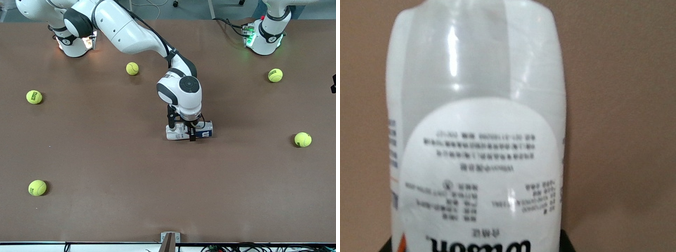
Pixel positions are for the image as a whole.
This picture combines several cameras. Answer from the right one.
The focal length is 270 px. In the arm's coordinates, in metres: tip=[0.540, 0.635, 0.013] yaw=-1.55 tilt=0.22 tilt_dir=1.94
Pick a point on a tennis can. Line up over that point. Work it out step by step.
Tennis can: at (475, 145)
Spot straight below the gripper: (485, 226)
Gap right in the image ≈ 0.014 m (measured parallel to the ground, though from here the point appears left of the landing spot)
Gap up in the image ≈ 0.069 m
Image right, in the arm's axes = (cos(yaw), sin(yaw)) = (cos(-1.55), sin(-1.55)) = (0.021, -1.000)
Image up, in the arm's axes = (-sin(yaw), cos(yaw)) = (1.000, 0.021)
Move = gap right * image right + gap up * image up = 0.014 * (0.021, -1.000) + 0.069 * (1.000, 0.021) = (0.069, -0.013) m
Goal = tip + move = (0.540, 0.635) + (0.069, -0.013) = (0.609, 0.622) m
Length of the move = sqrt(0.069^2 + (-0.013)^2) = 0.070 m
Lined up before the move (within 0.02 m)? 0.070 >= 0.02, so no
